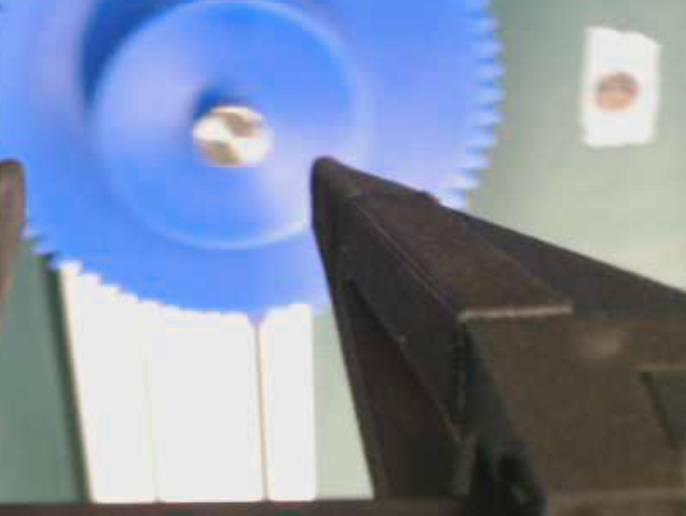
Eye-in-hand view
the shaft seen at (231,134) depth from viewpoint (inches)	7.9
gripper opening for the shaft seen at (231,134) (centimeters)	1.4
